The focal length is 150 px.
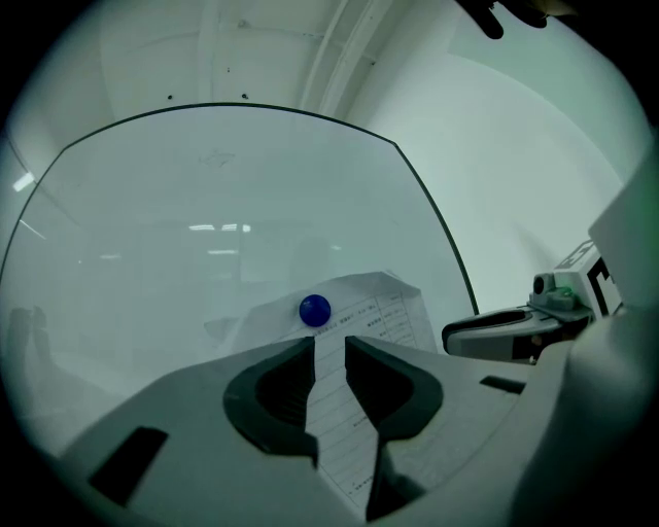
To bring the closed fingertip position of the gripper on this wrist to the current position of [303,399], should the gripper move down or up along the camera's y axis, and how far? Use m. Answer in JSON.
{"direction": "down", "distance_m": 0.040}

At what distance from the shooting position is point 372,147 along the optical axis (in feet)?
1.144

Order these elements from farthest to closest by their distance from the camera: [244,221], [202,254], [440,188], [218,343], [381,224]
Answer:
[440,188], [381,224], [244,221], [202,254], [218,343]

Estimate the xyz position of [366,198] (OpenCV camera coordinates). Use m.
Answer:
(0.060, -0.107, 0.244)

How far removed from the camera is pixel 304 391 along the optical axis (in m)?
0.087

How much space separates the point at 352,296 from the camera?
0.164 meters

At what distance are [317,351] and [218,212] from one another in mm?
180

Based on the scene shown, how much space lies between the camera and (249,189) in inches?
6.88

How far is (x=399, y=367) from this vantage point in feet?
0.173

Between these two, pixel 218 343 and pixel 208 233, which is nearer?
pixel 218 343

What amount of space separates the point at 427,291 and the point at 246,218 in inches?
10.43

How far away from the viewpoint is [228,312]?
0.388ft

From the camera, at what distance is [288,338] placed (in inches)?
4.97

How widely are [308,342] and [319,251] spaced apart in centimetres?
10.2

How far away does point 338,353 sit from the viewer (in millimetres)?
134

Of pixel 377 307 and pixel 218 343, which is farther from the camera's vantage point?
pixel 377 307

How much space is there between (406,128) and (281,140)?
1.249 meters

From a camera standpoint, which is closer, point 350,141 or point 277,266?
point 277,266

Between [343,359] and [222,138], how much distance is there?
374mm

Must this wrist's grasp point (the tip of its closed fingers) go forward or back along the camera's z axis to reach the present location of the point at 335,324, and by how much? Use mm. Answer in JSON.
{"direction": "forward", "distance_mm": 35}

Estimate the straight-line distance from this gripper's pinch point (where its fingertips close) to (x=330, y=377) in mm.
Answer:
54

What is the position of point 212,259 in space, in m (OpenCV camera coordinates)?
(-0.114, -0.002, 0.130)

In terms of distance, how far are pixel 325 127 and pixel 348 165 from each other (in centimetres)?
16.9

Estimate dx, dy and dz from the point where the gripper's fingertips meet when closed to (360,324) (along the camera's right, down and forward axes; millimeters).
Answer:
(24, 12, 44)

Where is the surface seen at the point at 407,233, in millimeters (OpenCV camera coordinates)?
(132, -50, 247)

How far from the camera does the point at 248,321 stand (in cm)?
12.1

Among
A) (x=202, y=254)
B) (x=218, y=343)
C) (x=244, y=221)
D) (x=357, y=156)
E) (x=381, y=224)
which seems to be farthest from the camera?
(x=357, y=156)
